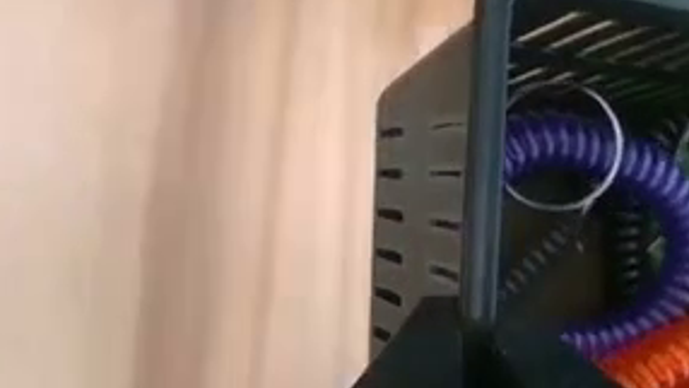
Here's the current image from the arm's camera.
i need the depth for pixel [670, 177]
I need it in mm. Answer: 153 mm.
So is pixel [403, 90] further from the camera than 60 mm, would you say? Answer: yes
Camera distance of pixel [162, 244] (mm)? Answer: The camera is 307 mm from pixel [162, 244].
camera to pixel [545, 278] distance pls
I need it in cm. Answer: Looks like 16.2 cm.
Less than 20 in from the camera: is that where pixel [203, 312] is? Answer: yes
